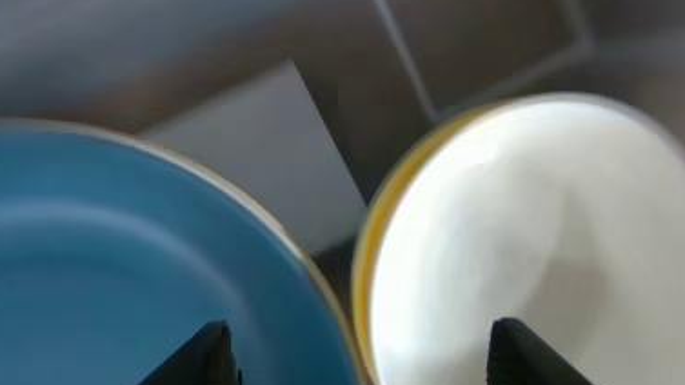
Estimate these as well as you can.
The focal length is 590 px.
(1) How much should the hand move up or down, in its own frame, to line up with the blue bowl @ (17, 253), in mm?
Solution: The gripper's vertical error to the blue bowl @ (17, 253), expressed in its own frame, is 47 millimetres down.
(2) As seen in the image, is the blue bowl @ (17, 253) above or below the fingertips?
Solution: In the image, the blue bowl @ (17, 253) is above the fingertips.
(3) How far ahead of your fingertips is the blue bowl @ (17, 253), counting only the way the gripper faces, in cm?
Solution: Something like 8.9 centimetres.
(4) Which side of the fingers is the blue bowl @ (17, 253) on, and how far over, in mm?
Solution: For the blue bowl @ (17, 253): 117 millimetres to the left.
